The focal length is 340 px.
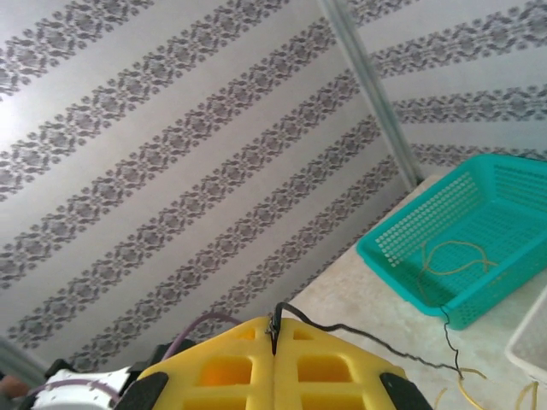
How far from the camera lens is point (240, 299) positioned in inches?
34.35

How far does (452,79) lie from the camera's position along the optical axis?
68.2 centimetres

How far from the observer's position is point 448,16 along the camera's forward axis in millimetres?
601

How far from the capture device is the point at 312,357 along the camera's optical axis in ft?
0.232

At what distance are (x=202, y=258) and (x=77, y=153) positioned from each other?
1.145 feet

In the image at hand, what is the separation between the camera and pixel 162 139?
2.351ft

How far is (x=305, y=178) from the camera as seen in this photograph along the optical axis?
2.856ft

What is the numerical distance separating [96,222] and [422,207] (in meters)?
0.692

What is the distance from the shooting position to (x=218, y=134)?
29.89 inches

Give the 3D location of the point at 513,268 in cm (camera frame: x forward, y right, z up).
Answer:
(50.5, 36.4, -9.1)

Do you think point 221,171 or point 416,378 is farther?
point 221,171

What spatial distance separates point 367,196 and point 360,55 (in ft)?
1.228

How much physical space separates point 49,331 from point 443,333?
785 millimetres

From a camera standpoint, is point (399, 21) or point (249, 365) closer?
point (249, 365)

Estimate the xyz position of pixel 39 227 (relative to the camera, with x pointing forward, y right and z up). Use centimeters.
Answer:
(66.4, -46.7, -3.8)

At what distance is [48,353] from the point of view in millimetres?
721

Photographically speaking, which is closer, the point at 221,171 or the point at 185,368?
the point at 185,368

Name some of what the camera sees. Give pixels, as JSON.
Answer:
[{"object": "pinched black cable", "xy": [376, 339]}]
